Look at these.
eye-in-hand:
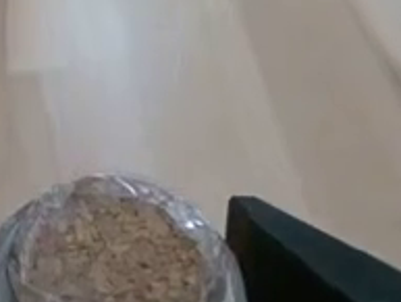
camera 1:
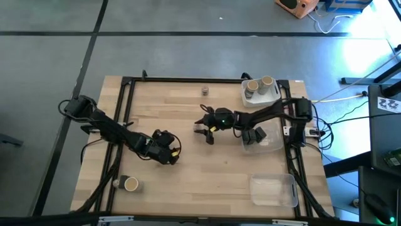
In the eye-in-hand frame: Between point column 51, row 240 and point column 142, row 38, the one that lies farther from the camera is point column 142, row 38.
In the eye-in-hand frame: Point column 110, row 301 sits 8.9 cm from the camera.
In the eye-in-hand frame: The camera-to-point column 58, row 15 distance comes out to 26.8 cm.
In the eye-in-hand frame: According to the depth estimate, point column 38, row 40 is 25.5 cm from the camera.
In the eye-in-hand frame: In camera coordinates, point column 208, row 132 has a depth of 23.7 cm.
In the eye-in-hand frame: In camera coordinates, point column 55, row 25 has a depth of 26.3 cm.
